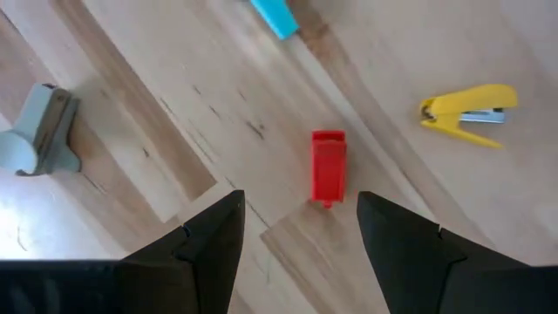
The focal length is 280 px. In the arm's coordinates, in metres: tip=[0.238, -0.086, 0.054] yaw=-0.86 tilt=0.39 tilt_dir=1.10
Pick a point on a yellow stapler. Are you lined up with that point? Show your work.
Yellow stapler: at (466, 112)
Spot straight below the gripper: (312, 196)
Gap right in the picture ≈ 0.077 m
Gap up in the picture ≈ 0.043 m
Picture right, in the arm's axes = (cos(yaw), sin(yaw)) = (cos(-0.86), sin(-0.86)) = (0.652, -0.758)
Picture up, in the arm's axes = (-sin(yaw), cos(yaw)) = (0.758, 0.652)
Move = gap right · picture right + gap up · picture up = 0.077 · (0.652, -0.758) + 0.043 · (0.758, 0.652) = (0.083, -0.030) m
New position = tip + move = (0.238, -0.086) + (0.083, -0.030) = (0.321, -0.116) m
Length of the move = √(0.083² + (-0.030)²) = 0.088 m
Lined up (within 0.02 m)? 0.088 ≥ 0.02, so no
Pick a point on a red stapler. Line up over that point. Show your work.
Red stapler: at (329, 166)
Spot straight below the gripper: (312, 196)
Gap right in the picture ≈ 0.009 m
Gap up in the picture ≈ 0.016 m
Picture right, in the arm's axes = (cos(yaw), sin(yaw)) = (cos(-0.86), sin(-0.86)) = (0.652, -0.758)
Picture up, in the arm's axes = (-sin(yaw), cos(yaw)) = (0.758, 0.652)
Move = gap right · picture right + gap up · picture up = 0.009 · (0.652, -0.758) + 0.016 · (0.758, 0.652) = (0.018, 0.004) m
New position = tip + move = (0.238, -0.086) + (0.018, 0.004) = (0.256, -0.082) m
Length of the move = √(0.018² + 0.004²) = 0.018 m
Already lined up (within 0.02 m)? 0.018 < 0.02, so yes
